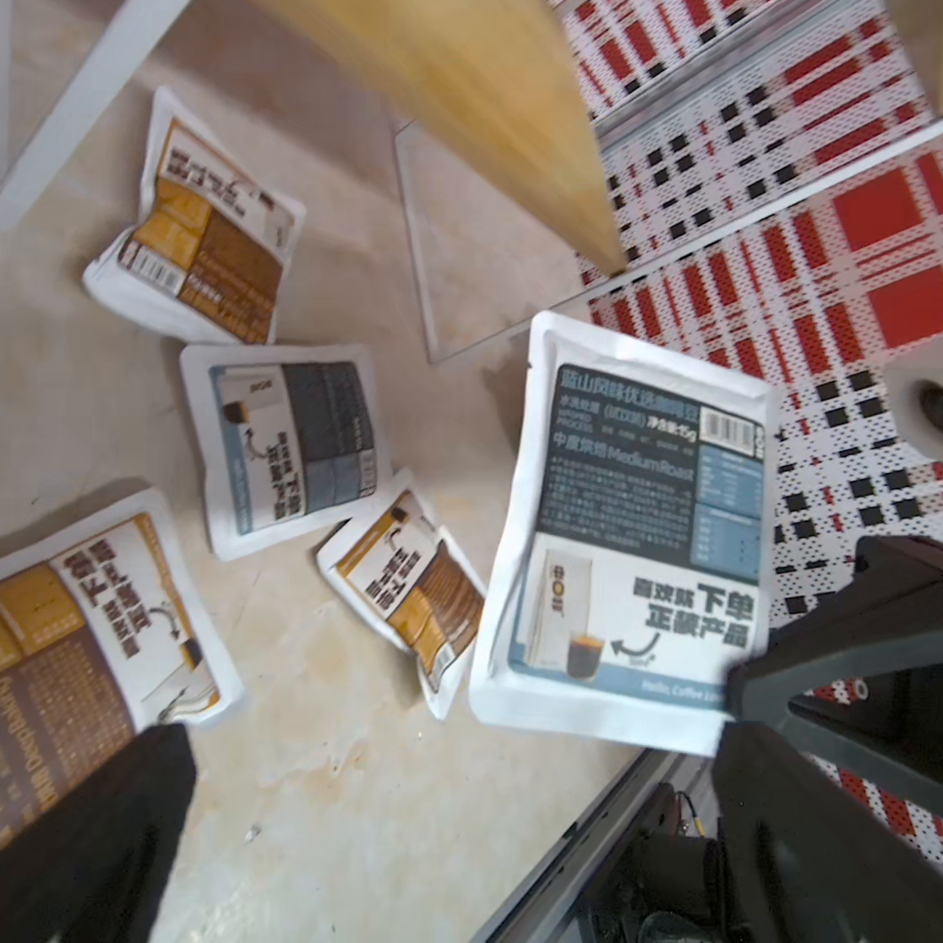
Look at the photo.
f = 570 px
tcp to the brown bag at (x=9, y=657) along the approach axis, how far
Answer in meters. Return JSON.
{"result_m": 0.069}

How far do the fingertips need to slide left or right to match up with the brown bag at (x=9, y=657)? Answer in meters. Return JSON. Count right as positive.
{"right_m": -0.141}

